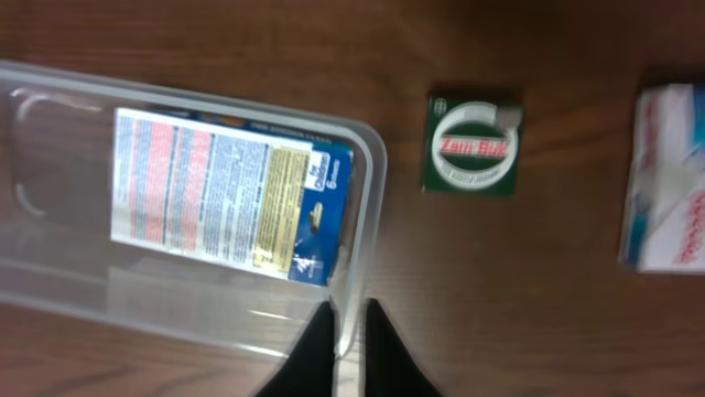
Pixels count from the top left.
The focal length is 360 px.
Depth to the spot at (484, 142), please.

It's about 23.9 centimetres away.

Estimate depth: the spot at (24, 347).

The camera is 32.6 centimetres from the spot at (24, 347).

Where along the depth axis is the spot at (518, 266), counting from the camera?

27.5 centimetres from the camera.

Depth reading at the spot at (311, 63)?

I'd say 26.6 centimetres.

